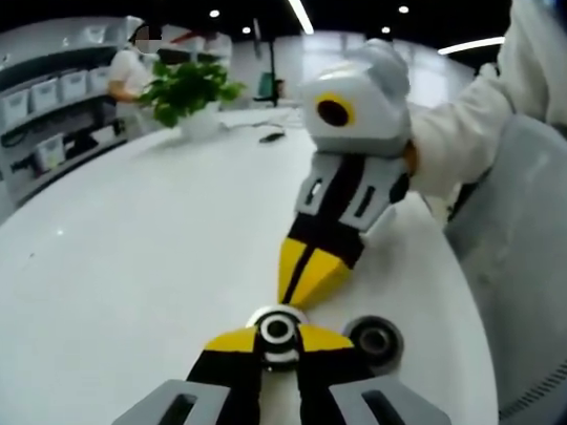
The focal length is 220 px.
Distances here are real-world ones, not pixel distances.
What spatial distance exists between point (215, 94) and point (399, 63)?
2.163ft

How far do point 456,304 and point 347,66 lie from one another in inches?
8.23

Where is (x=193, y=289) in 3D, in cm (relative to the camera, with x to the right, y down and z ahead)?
(-7.6, 6.4, 17.0)

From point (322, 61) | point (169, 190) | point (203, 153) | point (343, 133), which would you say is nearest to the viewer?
point (343, 133)

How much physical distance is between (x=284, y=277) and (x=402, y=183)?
109 mm

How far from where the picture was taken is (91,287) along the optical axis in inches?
6.16

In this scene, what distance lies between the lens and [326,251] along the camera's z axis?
0.469 ft

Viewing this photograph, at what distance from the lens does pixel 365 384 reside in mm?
50

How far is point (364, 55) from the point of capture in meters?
0.119

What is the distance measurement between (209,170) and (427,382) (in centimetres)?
45.4

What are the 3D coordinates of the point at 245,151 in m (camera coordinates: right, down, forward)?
(-0.093, -0.150, 0.527)

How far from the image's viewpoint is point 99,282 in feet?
0.535

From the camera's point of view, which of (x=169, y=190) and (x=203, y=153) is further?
(x=203, y=153)

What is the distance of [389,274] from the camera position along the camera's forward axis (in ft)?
0.591

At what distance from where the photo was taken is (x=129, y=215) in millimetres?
279

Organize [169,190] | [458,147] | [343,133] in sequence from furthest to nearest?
1. [169,190]
2. [458,147]
3. [343,133]

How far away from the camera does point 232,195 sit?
0.318 meters

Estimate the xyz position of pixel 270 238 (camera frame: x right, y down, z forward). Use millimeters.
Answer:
(-13, 27, 229)

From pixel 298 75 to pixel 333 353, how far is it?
17.824 ft

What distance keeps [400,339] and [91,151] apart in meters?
2.427

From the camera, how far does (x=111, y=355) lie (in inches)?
4.05

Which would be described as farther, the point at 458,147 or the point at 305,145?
the point at 305,145

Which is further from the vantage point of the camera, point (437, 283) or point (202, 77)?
point (202, 77)
